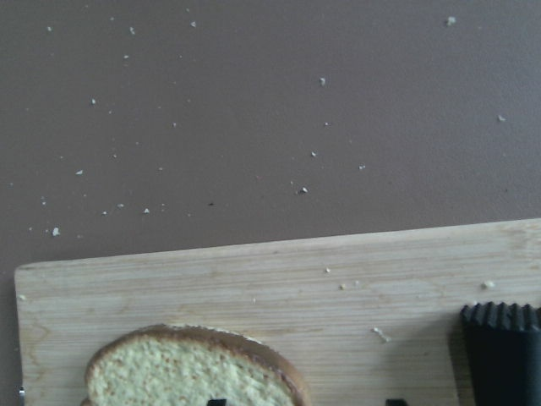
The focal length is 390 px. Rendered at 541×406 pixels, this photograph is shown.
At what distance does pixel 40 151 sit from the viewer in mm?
226

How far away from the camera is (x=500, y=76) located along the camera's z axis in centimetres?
17.2

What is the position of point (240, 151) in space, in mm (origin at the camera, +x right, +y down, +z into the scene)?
(-16, -25, 199)

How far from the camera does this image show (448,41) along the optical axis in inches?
7.00

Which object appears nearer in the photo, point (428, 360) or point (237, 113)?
point (428, 360)

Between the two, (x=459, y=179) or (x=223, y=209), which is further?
(x=223, y=209)

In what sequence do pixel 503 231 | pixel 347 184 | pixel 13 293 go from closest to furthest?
1. pixel 503 231
2. pixel 347 184
3. pixel 13 293

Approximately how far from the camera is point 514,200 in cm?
16.9

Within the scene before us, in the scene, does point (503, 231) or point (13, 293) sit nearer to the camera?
point (503, 231)

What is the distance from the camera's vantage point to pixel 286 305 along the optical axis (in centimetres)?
17.6

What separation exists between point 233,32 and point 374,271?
138mm

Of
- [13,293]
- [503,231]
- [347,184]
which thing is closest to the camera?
[503,231]

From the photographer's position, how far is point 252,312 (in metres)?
0.179

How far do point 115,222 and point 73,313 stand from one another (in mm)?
50

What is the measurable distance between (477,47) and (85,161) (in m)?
0.207

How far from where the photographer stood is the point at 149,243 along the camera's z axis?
8.19 inches

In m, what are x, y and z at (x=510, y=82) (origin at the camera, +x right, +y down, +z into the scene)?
(0.105, -0.052, 0.171)

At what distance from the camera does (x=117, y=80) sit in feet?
0.709

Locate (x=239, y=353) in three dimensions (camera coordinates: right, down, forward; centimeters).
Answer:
(-1.3, 6.2, 16.1)

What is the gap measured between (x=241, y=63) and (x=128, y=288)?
0.413ft

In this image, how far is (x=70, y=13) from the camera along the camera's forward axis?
22.5cm

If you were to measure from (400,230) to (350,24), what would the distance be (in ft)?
0.332

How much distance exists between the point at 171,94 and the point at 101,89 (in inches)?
1.68
